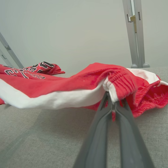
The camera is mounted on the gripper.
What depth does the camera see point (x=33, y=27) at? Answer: 32.6 inches.
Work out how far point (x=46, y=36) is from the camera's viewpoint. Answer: 32.3 inches.
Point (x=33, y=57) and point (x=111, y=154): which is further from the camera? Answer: Point (x=33, y=57).
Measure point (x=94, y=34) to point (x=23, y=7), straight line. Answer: 18.7 inches.
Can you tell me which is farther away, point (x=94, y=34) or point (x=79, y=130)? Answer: Point (x=94, y=34).
